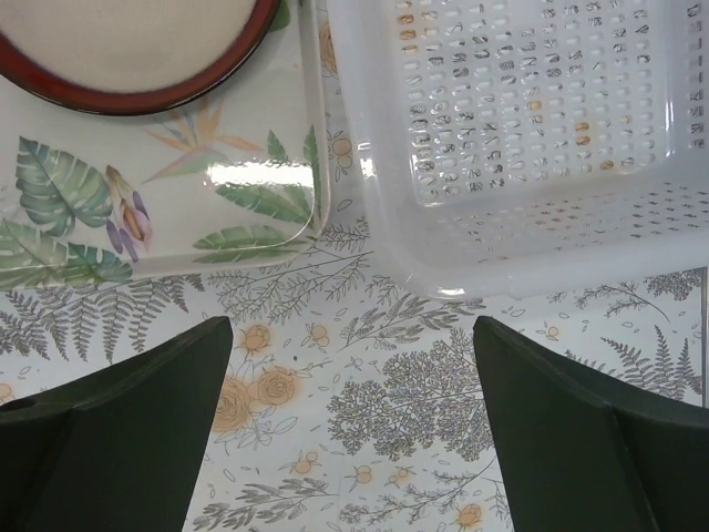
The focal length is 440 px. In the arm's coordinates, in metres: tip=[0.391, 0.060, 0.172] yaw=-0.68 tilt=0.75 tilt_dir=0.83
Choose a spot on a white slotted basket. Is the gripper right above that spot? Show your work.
White slotted basket: pixel (527, 132)
Spot straight below the gripper: (341, 269)
Error right in the image ≈ 0.133 m
Error up in the image ≈ 0.097 m
Image right, in the arm's axes = (cos(yaw), sin(yaw)) = (cos(-0.68), sin(-0.68)) = (0.778, -0.629)
Image up, in the arm's axes = (-sin(yaw), cos(yaw)) = (0.629, 0.778)
Move = error right * image right + error up * image up = 0.133 * (0.778, -0.629) + 0.097 * (0.629, 0.778) = (0.164, -0.008) m
New position = tip + move = (0.391, 0.060) + (0.164, -0.008) = (0.555, 0.052) m
Distance to move = sqrt(0.164^2 + (-0.008)^2) = 0.164 m
Lined up (within 0.02 m)? 0.164 >= 0.02, so no
